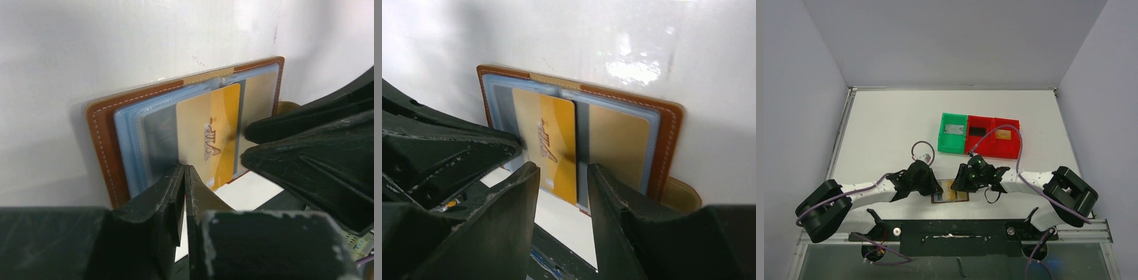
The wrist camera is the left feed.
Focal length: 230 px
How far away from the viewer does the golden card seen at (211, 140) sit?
About 6.5in from the camera.

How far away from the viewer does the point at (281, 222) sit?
About 1.3in from the camera.

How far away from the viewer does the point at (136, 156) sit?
About 5.0in from the camera.

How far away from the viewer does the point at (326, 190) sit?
About 5.4in from the camera.

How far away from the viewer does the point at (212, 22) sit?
About 5.3in from the camera.

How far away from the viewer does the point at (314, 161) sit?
About 5.3in from the camera.

